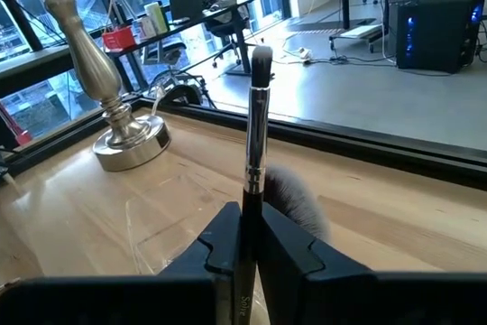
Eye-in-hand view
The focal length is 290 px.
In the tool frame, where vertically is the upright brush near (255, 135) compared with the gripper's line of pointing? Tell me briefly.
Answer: Move 3.4 cm up.
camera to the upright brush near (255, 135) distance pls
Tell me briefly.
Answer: It's 8.4 cm away.
